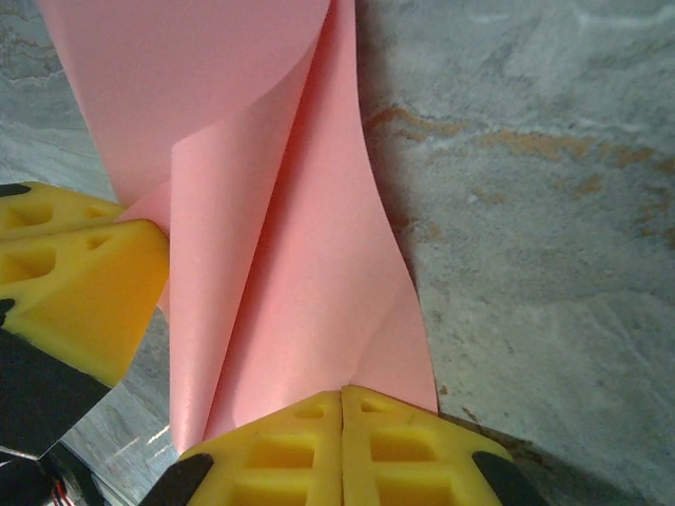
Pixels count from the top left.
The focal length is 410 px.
Tell me the distance between the surface at (410,314) and the surface at (328,228). A rough figure will do. about 0.02 meters
Can you measure the surface at (370,445) to the paper at (301,265)? A rough figure will do. about 0.04 meters
Do you think the surface at (113,345) or the surface at (465,326) is closer to the camera? the surface at (465,326)
